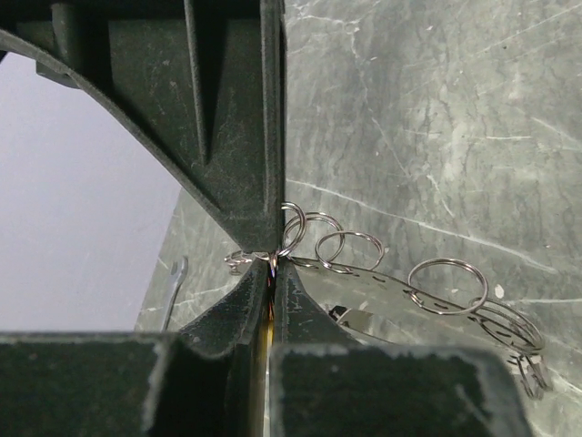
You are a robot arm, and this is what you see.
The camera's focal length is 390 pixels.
Question: Find the distance between the spot at (546, 125) and the camera. Tell me briefly.
Answer: Somewhere near 25.4 centimetres.

Question: The spot at (546, 22): more than 60 centimetres from the lens or not?
Answer: nope

Question: Estimate the camera's range to the spot at (398, 46). Answer in a sentence.
Answer: It's roughly 40.1 centimetres from the lens.

Question: Estimate the distance that separates the spot at (91, 262) and the spot at (87, 287). Tell me briefly.
Answer: Straight line: 3.8 centimetres.

Question: How far does the spot at (184, 74) lie from the point of view of this shot? Answer in a sentence.
Answer: It's 12.4 centimetres away.

